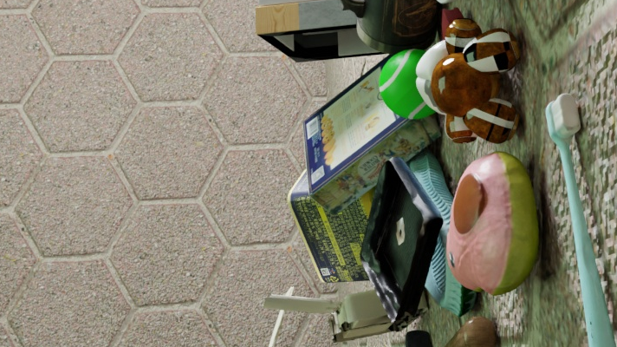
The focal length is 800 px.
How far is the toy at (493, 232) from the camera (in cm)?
50.9
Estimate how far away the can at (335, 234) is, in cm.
90.0
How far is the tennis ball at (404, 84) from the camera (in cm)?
74.0
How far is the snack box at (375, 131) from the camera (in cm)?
84.4
